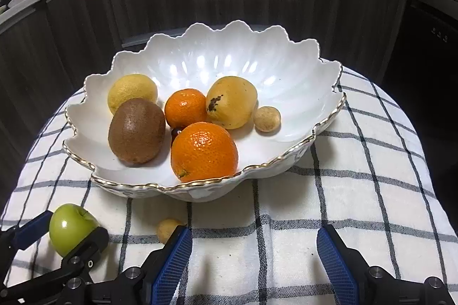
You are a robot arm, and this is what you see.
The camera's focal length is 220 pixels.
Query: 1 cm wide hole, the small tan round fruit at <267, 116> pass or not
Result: Nope
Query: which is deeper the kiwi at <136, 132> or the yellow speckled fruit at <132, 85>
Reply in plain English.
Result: Out of the kiwi at <136, 132> and the yellow speckled fruit at <132, 85>, the one further from the camera is the yellow speckled fruit.
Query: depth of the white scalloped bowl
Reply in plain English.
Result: Looking through the camera, the white scalloped bowl is about 25 cm away.
